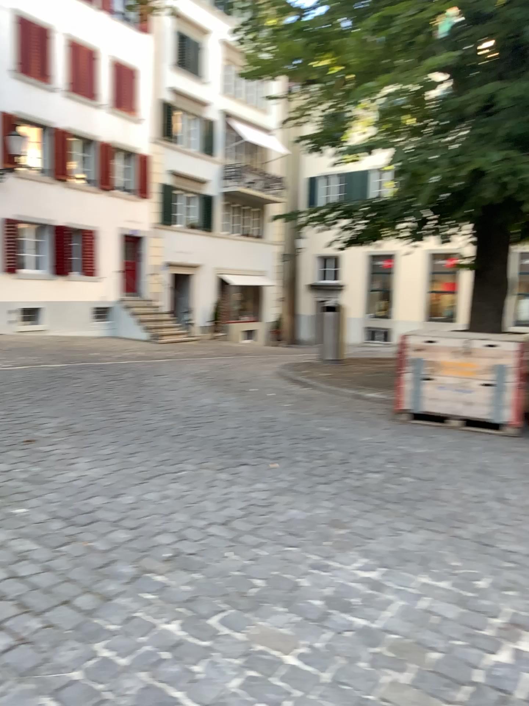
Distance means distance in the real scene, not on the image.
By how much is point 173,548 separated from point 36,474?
4.83 feet

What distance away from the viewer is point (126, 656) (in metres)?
1.99

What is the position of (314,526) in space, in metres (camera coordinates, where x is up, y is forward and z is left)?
(-0.99, 3.20, -0.28)

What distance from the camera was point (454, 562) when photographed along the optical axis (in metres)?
2.87

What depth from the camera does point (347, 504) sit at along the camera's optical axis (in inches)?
141

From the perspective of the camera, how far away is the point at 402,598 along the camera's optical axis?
2479 millimetres

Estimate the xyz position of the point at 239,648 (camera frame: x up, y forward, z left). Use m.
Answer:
(-1.07, 2.07, 0.08)

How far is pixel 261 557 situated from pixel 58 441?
2448mm

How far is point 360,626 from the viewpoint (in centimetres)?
225

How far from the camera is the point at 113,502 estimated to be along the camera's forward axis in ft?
11.2

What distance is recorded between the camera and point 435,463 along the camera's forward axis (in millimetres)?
4602

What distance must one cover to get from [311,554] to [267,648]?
80cm

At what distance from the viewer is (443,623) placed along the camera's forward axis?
7.59 feet

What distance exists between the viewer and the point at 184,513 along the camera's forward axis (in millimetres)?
3295

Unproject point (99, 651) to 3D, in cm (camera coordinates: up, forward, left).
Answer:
(-105, 201, 56)
